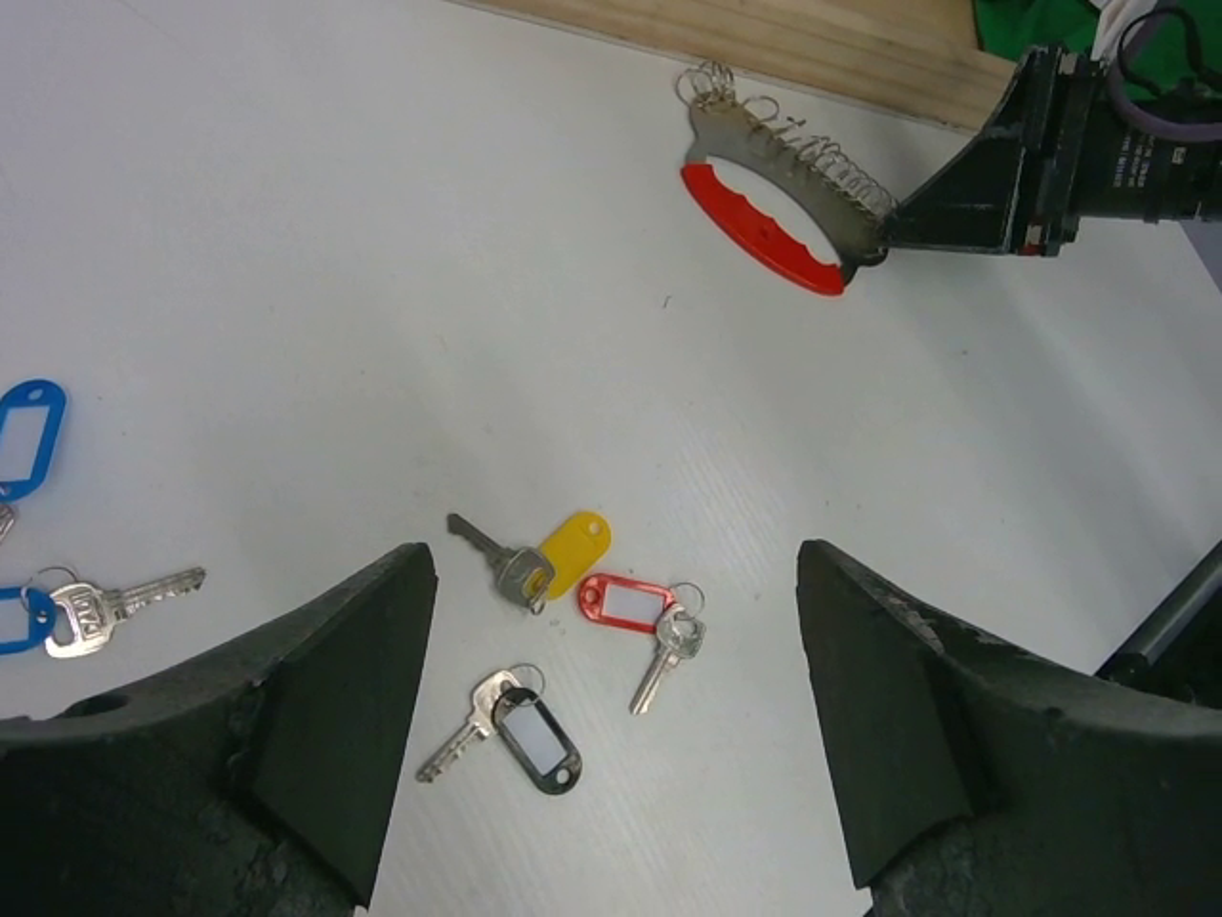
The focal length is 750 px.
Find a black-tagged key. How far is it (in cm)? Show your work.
Location: (527, 726)
Edges: (504, 694), (570, 788)
Size in the image = sqrt((570 - 504)**2 + (788 - 694)**2) = 115 px
True size ~ 4.8 cm
Distance from the camera = focal length * true size / size in the image = 750 * 4.8 / 115 = 31.3 cm
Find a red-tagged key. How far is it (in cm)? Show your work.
Location: (625, 602)
Edges: (576, 592), (662, 611)
Size in the image = sqrt((662 - 576)**2 + (611 - 592)**2) = 88 px
True size ~ 4.2 cm
Distance from the camera = focal length * true size / size in the image = 750 * 4.2 / 88 = 35.8 cm
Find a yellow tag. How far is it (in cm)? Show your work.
Location: (579, 543)
Edges: (551, 534), (586, 570)
Size in the image = sqrt((586 - 551)**2 + (570 - 534)**2) = 50 px
True size ~ 2.2 cm
Distance from the camera = focal length * true size / size in the image = 750 * 2.2 / 50 = 33.0 cm
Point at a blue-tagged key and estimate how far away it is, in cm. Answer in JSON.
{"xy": [41, 606], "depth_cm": 25.2}
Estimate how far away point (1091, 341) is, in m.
0.529
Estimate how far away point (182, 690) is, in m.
0.078
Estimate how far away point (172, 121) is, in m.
0.318
